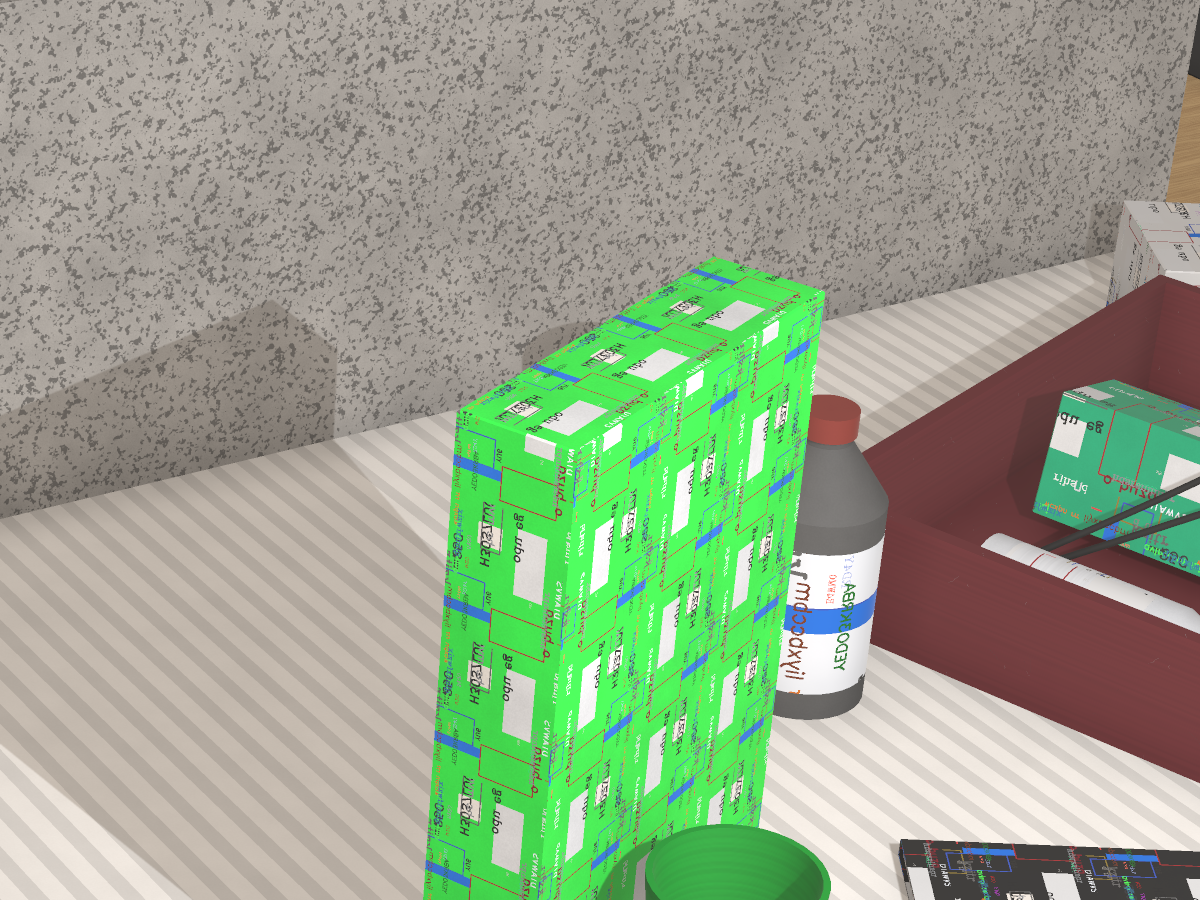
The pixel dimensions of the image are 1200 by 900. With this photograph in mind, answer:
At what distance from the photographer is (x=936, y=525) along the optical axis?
1.831 metres

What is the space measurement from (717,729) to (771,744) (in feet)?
0.762

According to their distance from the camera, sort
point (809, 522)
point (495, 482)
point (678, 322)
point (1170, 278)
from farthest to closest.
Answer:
1. point (1170, 278)
2. point (809, 522)
3. point (678, 322)
4. point (495, 482)

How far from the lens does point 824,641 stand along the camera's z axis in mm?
1617

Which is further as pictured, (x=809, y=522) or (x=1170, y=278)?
(x=1170, y=278)

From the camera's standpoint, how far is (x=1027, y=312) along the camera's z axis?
2117mm

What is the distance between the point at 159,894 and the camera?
1456 mm

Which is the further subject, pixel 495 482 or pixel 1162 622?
pixel 1162 622

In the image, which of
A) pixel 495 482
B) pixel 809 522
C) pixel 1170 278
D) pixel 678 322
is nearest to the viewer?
pixel 495 482

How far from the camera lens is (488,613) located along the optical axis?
1.242m

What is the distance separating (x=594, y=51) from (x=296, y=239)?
0.213m

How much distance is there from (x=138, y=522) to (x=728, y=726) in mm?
487

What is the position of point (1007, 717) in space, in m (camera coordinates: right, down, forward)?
(0.208, 0.137, 1.655)

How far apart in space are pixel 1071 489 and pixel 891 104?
1.099ft

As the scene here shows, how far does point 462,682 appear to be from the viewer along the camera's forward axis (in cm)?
126.1

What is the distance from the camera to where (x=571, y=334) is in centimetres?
195.0

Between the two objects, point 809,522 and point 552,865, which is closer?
point 552,865

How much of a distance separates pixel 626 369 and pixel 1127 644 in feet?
1.489

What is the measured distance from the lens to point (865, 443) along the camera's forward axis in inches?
75.76

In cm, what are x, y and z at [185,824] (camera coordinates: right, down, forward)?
(-19.3, 17.4, 150.8)

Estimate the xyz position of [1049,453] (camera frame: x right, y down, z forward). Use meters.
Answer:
(0.252, 0.002, 1.817)

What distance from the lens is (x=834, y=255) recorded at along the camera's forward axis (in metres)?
2.058

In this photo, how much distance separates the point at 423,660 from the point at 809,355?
1.268 feet
